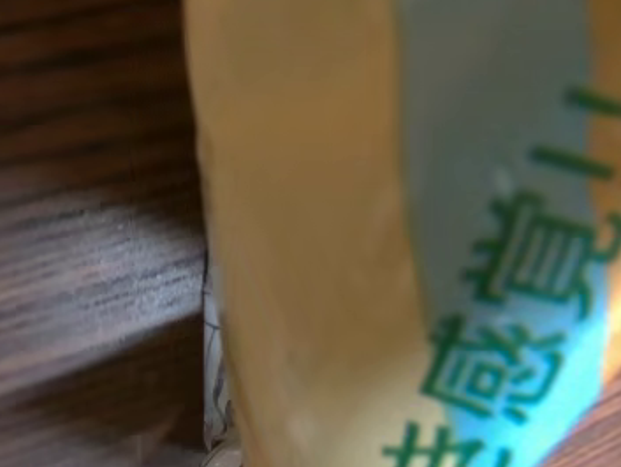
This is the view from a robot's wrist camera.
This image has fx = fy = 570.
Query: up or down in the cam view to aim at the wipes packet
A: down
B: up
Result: B
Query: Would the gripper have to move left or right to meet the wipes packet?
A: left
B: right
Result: B
